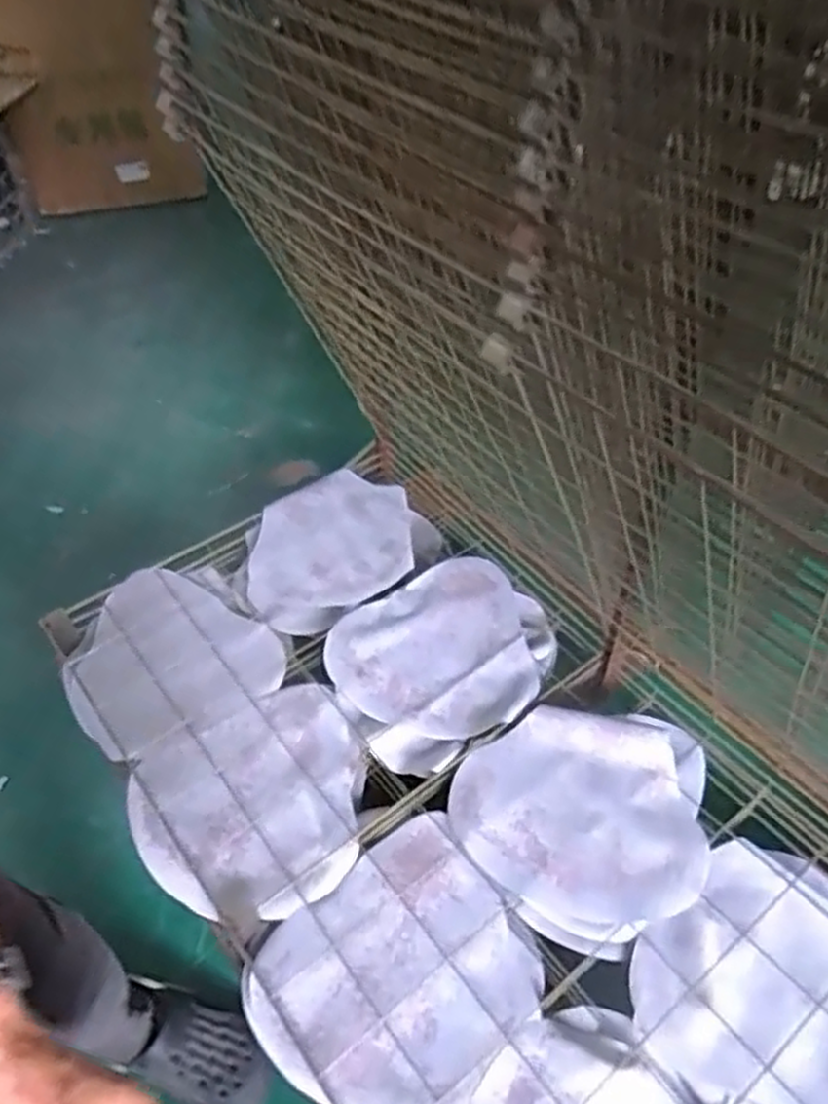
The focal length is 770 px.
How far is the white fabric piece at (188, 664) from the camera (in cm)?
121.6
